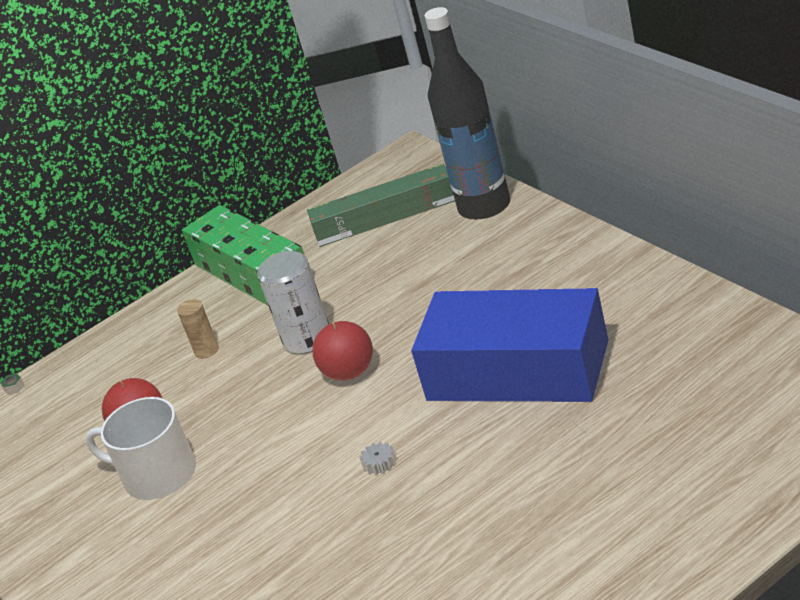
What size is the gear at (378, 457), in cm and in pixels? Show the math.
Actual size ≈ 3.9 cm
Edges: (362, 463), (394, 453)
Size in pixels = sqrt((394 - 362)^2 + (463 - 453)^2) = 34 px
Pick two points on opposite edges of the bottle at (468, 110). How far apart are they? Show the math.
Actual size ≈ 7.4 cm
Edges: (434, 119), (488, 106)
Size in pixels = sqrt((488 - 434)^2 + (119 - 106)^2) = 56 px
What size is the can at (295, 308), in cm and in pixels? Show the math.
Actual size ≈ 13.4 cm
Edges: (277, 253), (310, 351)
Size in pixels = sqrt((310 - 277)^2 + (351 - 253)^2) = 103 px
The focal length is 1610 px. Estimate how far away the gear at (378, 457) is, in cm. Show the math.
Depth = focal length * actual size / size in pixels = 1610 * 3.9 / 34 = 184.7 cm
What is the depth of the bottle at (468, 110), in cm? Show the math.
Depth = focal length * actual size / size in pixels = 1610 * 7.4 / 56 = 212.8 cm
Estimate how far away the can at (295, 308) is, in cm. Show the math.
Depth = focal length * actual size / size in pixels = 1610 * 13.4 / 103 = 209.5 cm
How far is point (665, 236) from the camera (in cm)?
218.1
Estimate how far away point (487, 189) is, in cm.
219.4
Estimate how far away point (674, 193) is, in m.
2.11
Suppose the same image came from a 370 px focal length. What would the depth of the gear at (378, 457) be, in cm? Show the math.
Depth = focal length * actual size / size in pixels = 370 * 3.9 / 34 = 42.4 cm
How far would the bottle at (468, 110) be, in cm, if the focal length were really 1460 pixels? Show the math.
Depth = focal length * actual size / size in pixels = 1460 * 7.4 / 56 = 192.9 cm
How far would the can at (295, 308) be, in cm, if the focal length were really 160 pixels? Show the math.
Depth = focal length * actual size / size in pixels = 160 * 13.4 / 103 = 20.8 cm
